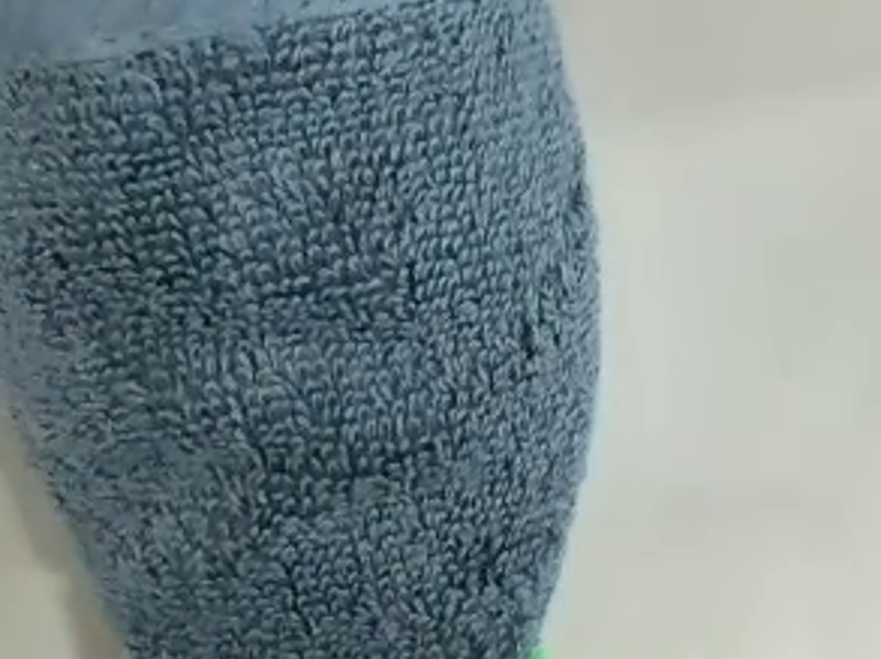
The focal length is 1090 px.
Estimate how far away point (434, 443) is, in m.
0.108
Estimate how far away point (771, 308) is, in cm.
25.6
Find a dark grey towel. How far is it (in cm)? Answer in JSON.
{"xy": [263, 428], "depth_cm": 10.6}
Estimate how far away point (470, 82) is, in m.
0.103
